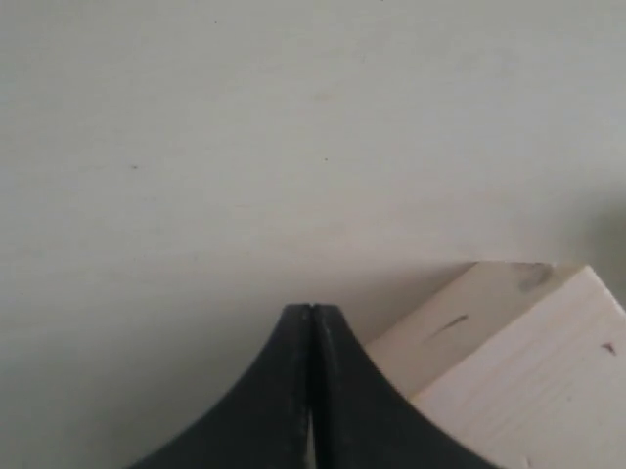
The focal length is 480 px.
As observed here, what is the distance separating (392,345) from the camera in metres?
0.183

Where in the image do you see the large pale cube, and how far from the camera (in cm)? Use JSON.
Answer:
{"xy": [509, 371], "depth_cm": 13.2}

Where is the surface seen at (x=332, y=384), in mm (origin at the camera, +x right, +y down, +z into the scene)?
(3, 29, 81)

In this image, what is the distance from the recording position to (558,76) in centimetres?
22.1

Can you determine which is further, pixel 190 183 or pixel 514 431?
pixel 190 183

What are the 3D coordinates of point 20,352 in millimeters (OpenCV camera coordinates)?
(-124, 59, 207)

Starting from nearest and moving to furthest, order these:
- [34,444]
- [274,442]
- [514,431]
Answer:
[274,442]
[514,431]
[34,444]

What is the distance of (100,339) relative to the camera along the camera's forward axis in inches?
8.17

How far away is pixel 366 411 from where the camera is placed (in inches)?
2.85

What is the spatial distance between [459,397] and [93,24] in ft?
0.706

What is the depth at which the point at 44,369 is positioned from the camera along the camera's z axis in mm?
206

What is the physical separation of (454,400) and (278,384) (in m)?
0.071

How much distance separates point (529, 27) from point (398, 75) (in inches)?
2.53

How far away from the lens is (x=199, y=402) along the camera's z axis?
205 mm

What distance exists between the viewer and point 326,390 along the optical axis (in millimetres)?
82

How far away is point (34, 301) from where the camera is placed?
20.9 cm

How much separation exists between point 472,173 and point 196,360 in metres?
0.146

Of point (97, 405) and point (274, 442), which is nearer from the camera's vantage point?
point (274, 442)
